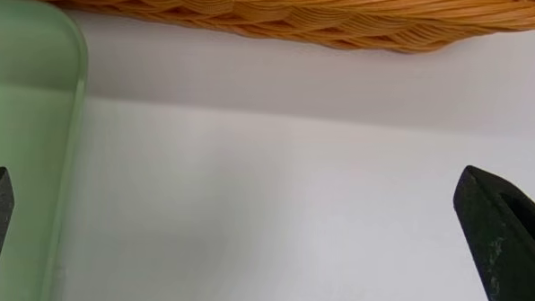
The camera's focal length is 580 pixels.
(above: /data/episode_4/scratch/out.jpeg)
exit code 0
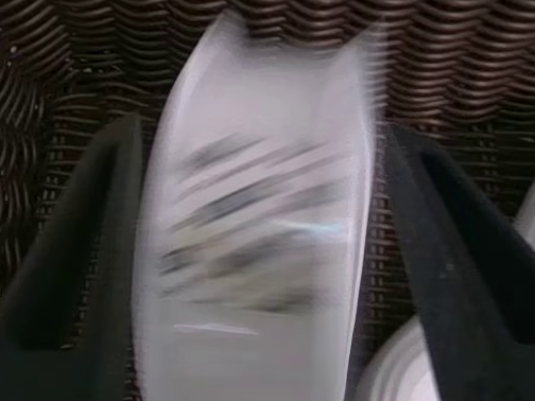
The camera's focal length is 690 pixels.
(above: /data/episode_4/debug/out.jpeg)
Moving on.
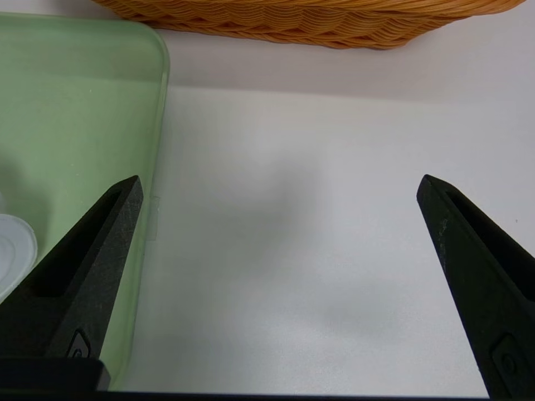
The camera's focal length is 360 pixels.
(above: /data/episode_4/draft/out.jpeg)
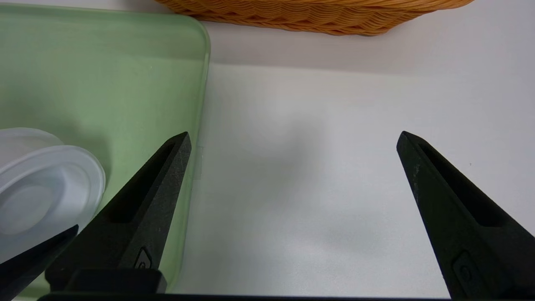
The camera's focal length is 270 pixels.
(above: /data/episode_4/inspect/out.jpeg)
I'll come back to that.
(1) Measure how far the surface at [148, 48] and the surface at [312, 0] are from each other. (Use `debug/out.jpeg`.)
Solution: A straight line from the surface at [148, 48] to the surface at [312, 0] would be 70 millimeters long.
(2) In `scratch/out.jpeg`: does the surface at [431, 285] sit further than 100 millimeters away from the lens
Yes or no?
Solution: Yes.
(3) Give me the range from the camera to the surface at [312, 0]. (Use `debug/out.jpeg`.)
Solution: The range from the camera to the surface at [312, 0] is 216 millimeters.
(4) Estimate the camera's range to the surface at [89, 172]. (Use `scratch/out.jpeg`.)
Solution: The photo places the surface at [89, 172] at a depth of 272 millimeters.
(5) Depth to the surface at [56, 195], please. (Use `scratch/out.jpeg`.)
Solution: In camera coordinates, the surface at [56, 195] has a depth of 264 millimeters.
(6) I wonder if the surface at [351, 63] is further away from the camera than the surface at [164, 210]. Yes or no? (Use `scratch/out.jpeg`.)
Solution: Yes.
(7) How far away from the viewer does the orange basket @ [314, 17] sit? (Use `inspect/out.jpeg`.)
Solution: Measured from the camera, the orange basket @ [314, 17] is 240 millimeters away.
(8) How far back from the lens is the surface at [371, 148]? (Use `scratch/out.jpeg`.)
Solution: Seen from the camera, the surface at [371, 148] lies at a depth of 296 millimeters.
